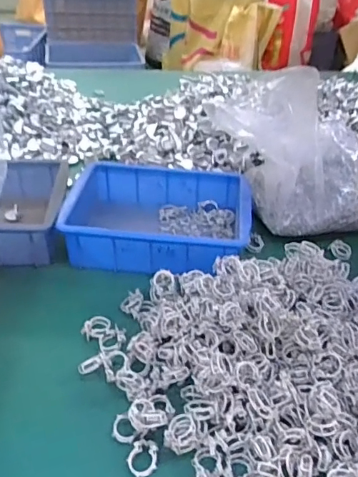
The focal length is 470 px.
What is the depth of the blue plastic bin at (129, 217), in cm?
67.6
